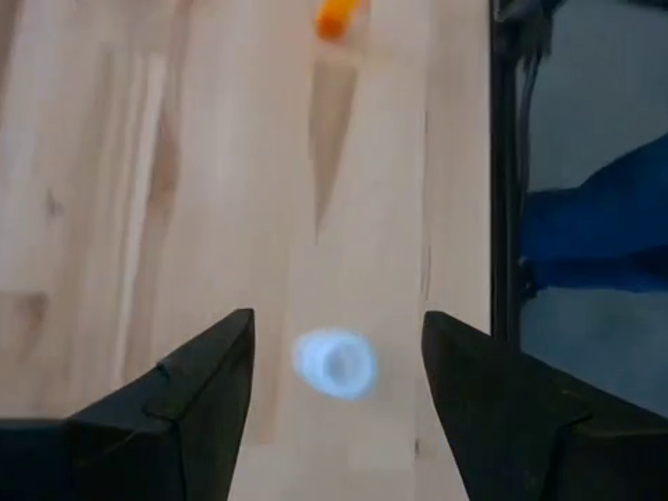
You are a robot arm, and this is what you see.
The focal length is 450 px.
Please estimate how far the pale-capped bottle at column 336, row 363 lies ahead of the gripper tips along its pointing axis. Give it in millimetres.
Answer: 147 millimetres
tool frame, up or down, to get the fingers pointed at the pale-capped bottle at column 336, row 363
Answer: down
